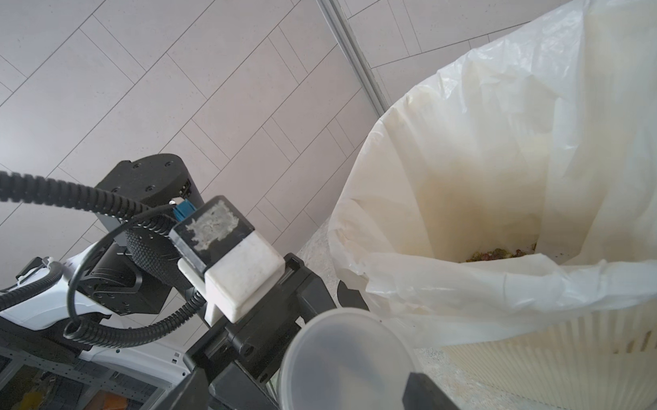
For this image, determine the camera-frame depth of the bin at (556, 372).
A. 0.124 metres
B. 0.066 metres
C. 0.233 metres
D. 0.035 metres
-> C. 0.233 metres
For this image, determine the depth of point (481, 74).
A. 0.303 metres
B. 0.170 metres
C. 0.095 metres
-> A. 0.303 metres
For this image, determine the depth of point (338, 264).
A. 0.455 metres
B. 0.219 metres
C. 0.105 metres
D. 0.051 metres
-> B. 0.219 metres
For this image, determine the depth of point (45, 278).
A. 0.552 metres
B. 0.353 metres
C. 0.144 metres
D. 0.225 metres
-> D. 0.225 metres
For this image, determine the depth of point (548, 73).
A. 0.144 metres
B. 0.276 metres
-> B. 0.276 metres
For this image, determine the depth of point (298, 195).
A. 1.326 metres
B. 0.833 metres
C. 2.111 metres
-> B. 0.833 metres
